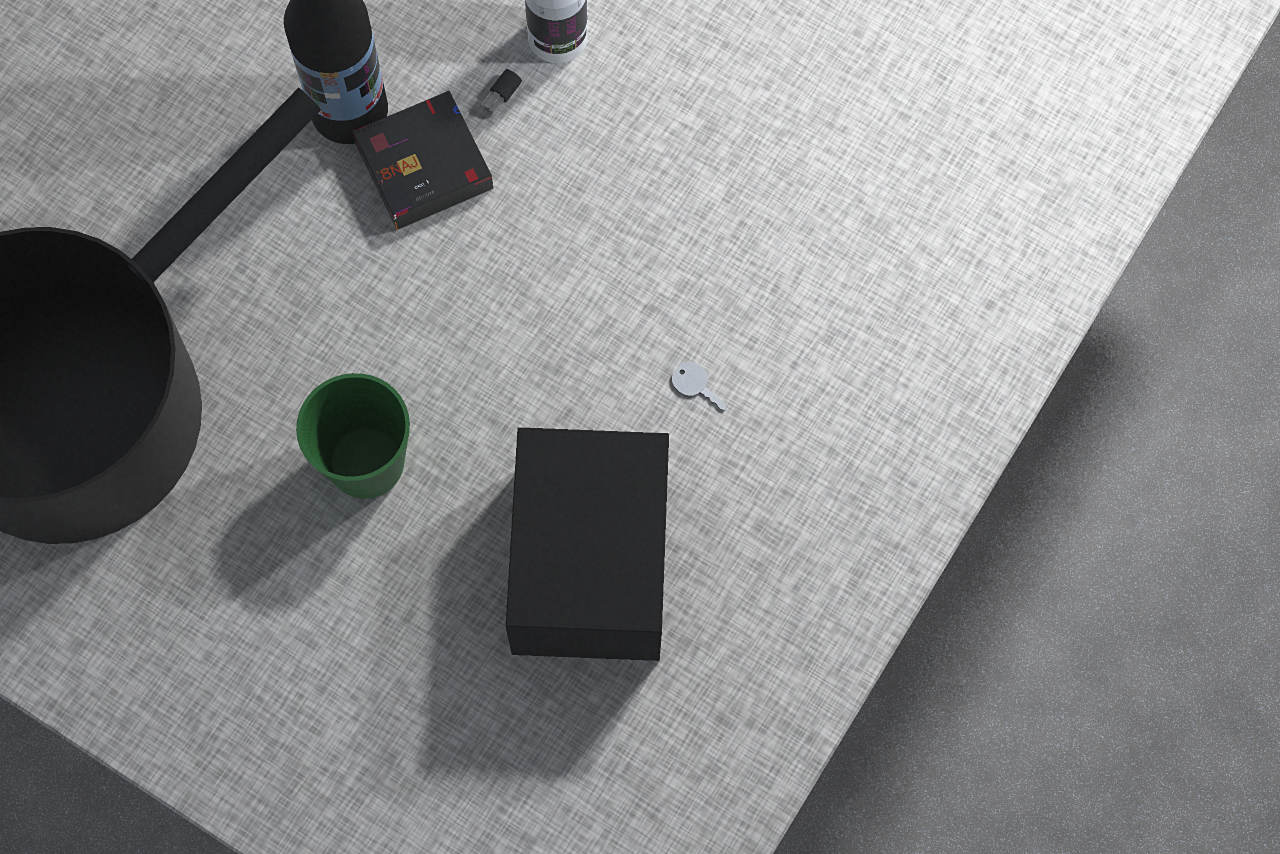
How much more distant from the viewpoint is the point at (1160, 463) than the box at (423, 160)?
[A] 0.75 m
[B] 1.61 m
[A]
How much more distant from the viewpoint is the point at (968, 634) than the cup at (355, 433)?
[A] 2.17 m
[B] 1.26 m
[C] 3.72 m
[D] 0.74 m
[D]
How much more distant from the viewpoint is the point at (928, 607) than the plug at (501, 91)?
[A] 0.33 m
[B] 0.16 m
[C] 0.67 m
[C]
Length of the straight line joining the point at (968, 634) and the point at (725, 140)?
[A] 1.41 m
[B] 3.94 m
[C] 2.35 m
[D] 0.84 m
[D]
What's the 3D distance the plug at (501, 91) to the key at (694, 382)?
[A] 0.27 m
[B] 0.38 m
[A]
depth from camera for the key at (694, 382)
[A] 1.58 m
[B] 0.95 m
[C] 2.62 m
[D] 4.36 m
[A]
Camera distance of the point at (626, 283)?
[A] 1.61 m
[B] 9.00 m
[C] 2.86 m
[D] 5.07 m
[A]
